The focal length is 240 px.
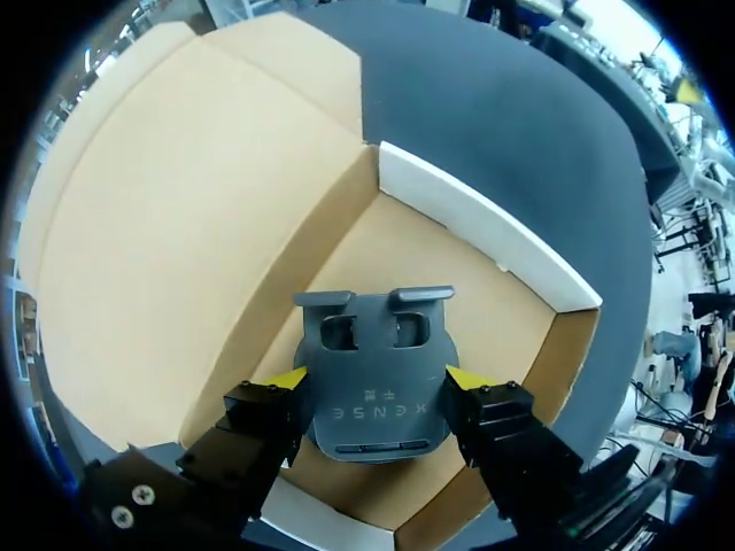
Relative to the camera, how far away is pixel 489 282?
133 millimetres

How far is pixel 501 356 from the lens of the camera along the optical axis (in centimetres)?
12.6

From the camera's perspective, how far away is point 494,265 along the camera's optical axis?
135 millimetres

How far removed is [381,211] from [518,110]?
0.189m

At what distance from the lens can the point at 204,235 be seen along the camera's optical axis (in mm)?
141

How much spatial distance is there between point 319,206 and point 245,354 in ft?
0.264

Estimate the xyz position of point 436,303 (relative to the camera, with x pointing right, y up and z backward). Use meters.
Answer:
(0.026, -0.009, -0.106)

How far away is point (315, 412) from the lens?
100 mm

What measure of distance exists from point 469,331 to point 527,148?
16.3 centimetres

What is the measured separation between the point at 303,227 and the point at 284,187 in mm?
68

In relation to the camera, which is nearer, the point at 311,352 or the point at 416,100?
the point at 311,352

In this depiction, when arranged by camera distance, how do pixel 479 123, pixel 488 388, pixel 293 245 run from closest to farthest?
pixel 488 388 → pixel 293 245 → pixel 479 123

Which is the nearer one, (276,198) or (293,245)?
(293,245)

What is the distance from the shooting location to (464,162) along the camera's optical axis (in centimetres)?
14.9

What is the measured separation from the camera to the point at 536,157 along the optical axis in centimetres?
15.1

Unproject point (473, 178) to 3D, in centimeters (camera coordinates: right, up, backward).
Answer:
(6.6, 7.3, -14.6)

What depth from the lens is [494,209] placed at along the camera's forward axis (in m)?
0.102
